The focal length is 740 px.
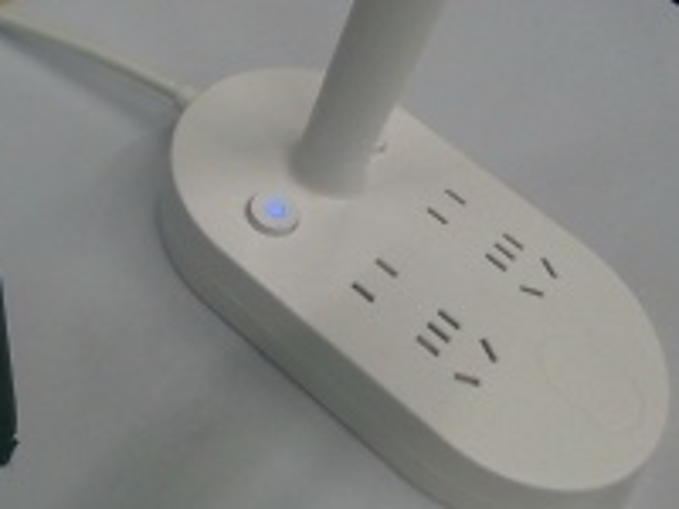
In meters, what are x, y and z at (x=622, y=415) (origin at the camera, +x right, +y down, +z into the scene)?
(0.082, 0.047, 0.221)

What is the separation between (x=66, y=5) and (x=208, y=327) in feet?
0.517

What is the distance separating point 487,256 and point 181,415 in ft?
0.354

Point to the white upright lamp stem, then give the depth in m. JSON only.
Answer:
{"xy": [385, 25], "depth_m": 0.187}

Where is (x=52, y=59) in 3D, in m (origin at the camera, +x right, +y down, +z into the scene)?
(-0.110, -0.075, 0.274)

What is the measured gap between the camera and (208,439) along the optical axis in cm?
20.9

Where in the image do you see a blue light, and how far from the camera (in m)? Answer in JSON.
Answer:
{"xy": [273, 212], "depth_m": 0.221}

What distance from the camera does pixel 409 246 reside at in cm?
23.4

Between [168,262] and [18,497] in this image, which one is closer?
[18,497]

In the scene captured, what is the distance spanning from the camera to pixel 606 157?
0.340 metres

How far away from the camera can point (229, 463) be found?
0.680ft

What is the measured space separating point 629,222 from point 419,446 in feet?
0.541

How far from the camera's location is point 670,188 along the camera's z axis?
342 millimetres

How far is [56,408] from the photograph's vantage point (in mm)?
200

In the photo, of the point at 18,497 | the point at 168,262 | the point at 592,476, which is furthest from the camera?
the point at 168,262

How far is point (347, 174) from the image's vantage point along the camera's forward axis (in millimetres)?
229

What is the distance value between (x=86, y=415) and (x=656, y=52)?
35.2cm

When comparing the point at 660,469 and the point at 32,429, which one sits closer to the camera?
the point at 32,429

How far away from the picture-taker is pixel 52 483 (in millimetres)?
189
